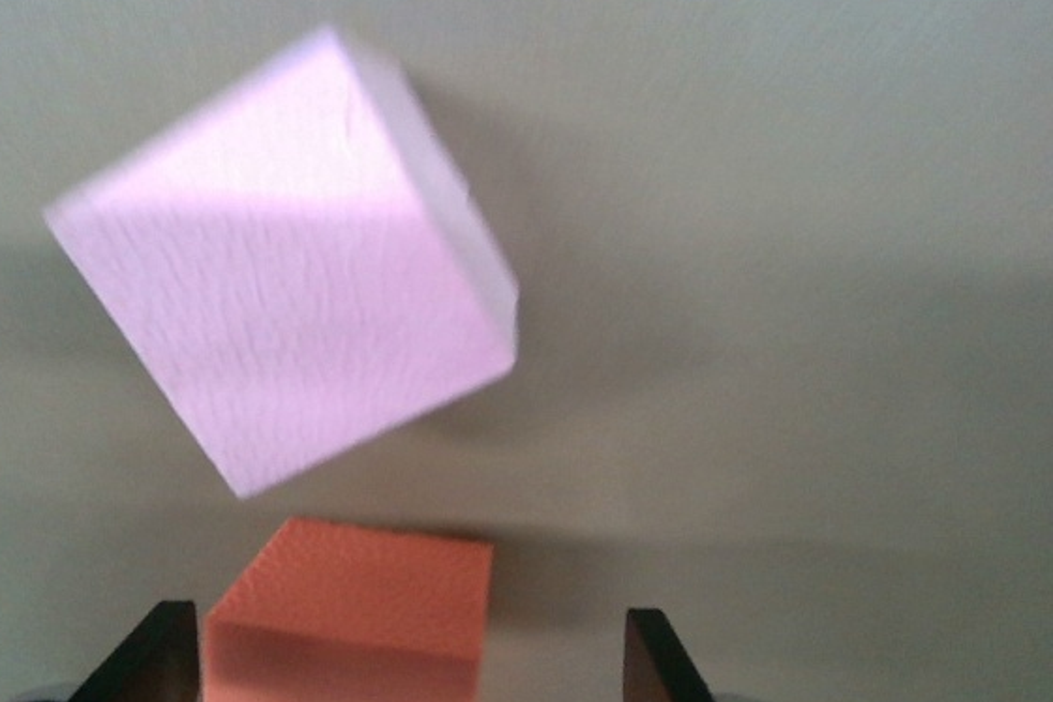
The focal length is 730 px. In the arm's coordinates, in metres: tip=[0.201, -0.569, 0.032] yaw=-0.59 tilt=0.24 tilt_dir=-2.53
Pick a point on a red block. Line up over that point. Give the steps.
Red block: pixel (351, 661)
Where the gripper would land: (412, 645)
Error right in the image ≈ -0.009 m
Error up in the image ≈ 0.008 m (as if seen from straight overhead; perspective puts the point's pixel below the landing spot)
Image right, in the arm's axes = (cos(yaw), sin(yaw)) = (cos(-0.59), sin(-0.59)) = (0.831, -0.556)
Image up, in the arm's axes = (-sin(yaw), cos(yaw)) = (0.556, 0.831)
Move = error right × image right + error up × image up = -0.009 × (0.831, -0.556) + 0.008 × (0.556, 0.831) = (-0.003, 0.012) m
Target = tip + move = (0.201, -0.569) + (-0.003, 0.012) = (0.198, -0.557) m
Length of the move = √((-0.003)² + 0.012²) = 0.012 m
Already lined up (within 0.02 m)? 0.012 < 0.02, so yes
